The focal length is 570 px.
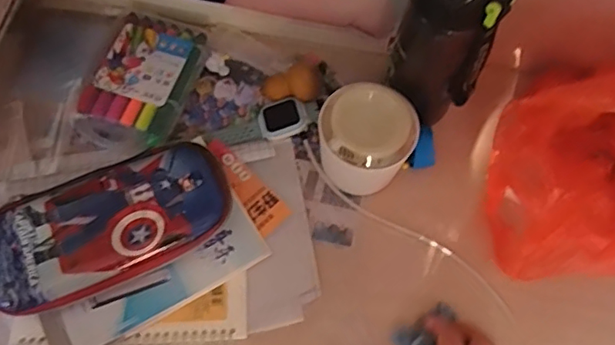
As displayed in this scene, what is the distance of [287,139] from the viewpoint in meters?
0.587

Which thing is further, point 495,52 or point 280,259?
point 495,52

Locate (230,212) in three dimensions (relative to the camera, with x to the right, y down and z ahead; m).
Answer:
(-0.073, 0.038, 0.537)

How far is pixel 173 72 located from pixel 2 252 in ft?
0.762

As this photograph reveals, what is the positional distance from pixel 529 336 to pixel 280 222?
25.9 centimetres

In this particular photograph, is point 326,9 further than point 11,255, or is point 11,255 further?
point 326,9

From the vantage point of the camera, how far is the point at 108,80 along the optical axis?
580 mm

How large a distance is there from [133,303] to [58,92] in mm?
231

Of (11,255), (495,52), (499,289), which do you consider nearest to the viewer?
(11,255)

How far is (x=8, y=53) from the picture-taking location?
632 millimetres

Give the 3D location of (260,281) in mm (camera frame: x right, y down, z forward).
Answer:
(-43, 101, 529)

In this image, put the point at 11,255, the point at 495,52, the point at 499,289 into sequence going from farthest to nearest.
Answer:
the point at 495,52
the point at 499,289
the point at 11,255

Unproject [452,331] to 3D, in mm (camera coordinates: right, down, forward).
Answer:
(123, 135, 484)

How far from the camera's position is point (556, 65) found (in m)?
0.615

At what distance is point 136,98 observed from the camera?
57.7 cm

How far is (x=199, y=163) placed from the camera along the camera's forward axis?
528mm

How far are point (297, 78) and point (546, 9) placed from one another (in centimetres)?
25.3

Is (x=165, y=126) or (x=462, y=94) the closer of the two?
(x=462, y=94)

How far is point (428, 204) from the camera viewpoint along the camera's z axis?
57.7 cm

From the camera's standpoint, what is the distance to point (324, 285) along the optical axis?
537 mm

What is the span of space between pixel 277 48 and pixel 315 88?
81 mm

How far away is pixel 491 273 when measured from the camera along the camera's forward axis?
1.807ft
